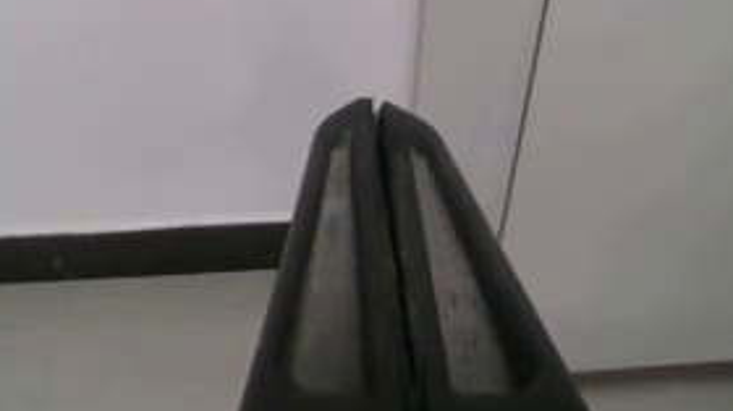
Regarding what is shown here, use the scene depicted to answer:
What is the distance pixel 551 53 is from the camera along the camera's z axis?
0.46 metres

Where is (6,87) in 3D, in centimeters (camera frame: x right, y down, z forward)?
(-30.3, -9.9, 68.8)

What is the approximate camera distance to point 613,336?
0.65 meters

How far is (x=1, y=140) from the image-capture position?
72.2 cm

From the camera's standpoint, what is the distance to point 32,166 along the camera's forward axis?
2.441 feet

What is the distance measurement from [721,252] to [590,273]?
0.303 ft

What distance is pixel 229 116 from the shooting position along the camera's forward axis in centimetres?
74.4

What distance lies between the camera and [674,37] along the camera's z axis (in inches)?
18.35

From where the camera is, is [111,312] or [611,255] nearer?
[611,255]

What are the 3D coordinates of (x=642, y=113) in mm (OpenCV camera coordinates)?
(157, -53, 501)

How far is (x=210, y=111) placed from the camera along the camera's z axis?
2.416ft

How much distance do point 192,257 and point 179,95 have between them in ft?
0.61

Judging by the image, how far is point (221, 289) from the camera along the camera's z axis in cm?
83.8

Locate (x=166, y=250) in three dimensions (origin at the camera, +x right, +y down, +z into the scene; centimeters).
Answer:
(-19.8, 4.3, 82.2)

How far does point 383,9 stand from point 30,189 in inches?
14.18

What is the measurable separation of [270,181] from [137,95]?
15.2 centimetres

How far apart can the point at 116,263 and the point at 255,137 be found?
19.4cm

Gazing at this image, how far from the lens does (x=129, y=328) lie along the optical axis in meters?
0.80

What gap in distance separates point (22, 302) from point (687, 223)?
23.58 inches
